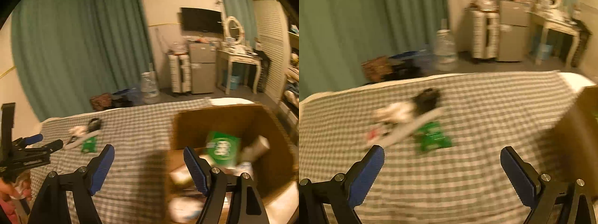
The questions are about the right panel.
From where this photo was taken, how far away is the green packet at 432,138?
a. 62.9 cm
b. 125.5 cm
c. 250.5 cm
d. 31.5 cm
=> d
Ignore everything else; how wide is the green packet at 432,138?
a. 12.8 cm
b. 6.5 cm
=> b
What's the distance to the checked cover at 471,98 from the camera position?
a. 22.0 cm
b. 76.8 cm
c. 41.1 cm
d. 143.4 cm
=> c
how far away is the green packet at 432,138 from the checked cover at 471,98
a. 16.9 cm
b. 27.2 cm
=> a
